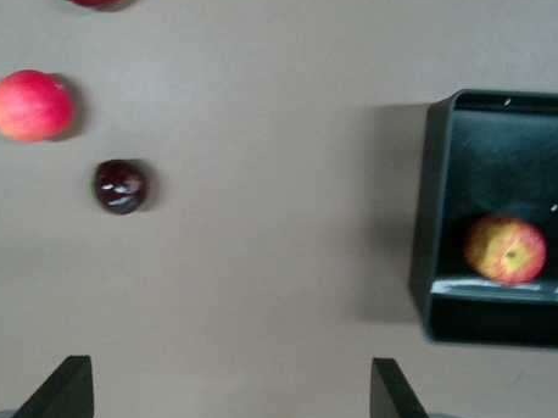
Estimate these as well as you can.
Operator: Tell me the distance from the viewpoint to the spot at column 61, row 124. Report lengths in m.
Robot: About 0.493 meters.
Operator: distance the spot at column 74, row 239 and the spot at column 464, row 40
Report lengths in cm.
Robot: Around 49.7 centimeters, point to point.
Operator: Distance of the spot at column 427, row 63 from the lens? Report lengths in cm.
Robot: I'd say 51.2 centimeters.
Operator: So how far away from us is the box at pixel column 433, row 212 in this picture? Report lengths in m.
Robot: Around 0.462 meters.
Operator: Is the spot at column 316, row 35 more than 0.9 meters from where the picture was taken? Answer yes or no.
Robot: No
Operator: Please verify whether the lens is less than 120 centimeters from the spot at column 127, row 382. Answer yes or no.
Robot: Yes
